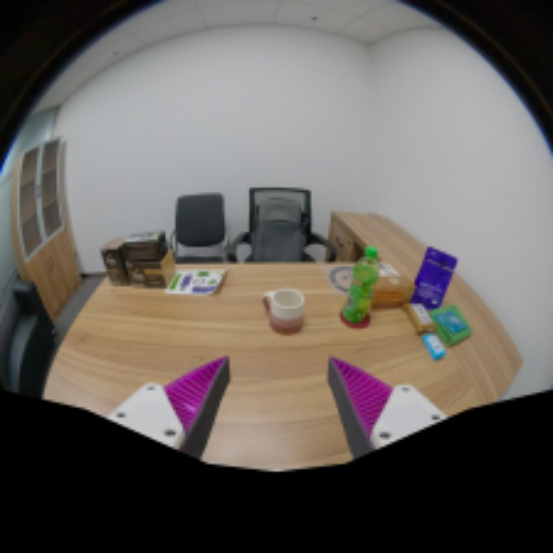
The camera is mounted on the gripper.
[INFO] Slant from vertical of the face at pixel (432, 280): 11°
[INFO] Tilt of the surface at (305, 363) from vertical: 90°
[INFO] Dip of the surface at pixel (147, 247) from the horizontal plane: 86°
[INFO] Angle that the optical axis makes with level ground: 33°
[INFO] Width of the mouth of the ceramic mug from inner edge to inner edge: 6.4 cm
